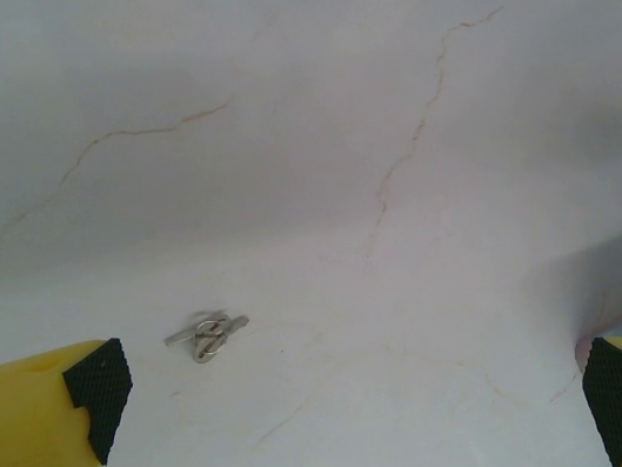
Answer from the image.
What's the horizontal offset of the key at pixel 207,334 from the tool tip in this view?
6.8 cm to the left.
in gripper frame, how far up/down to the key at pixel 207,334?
8.7 cm down.
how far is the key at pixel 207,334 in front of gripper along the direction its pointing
10.0 cm.
